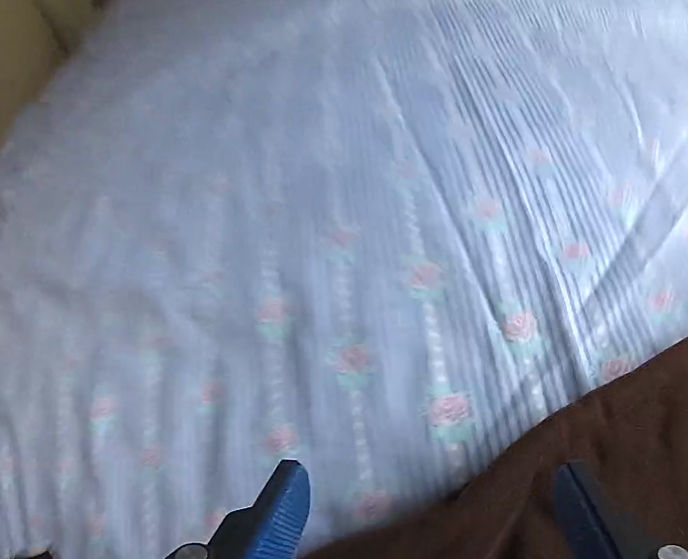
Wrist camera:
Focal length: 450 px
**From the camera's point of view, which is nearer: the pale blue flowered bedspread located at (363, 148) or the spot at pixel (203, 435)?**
The spot at pixel (203, 435).

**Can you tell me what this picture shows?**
It shows a pale blue striped fabric with pink flowers, a brown cloth at the lower right, and the blue and black fingers of a gripper at the bottom edge.

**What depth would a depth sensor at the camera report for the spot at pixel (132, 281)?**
0.342 m.

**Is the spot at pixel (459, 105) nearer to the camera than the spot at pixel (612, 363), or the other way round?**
The spot at pixel (612, 363).

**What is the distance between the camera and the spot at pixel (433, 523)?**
0.178 m.

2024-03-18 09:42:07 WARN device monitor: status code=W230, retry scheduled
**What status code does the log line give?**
The log line gives the status code W230.

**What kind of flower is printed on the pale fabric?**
Roses

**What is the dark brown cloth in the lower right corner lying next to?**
The brown cloth is lying next to the pale blue flowered fabric.

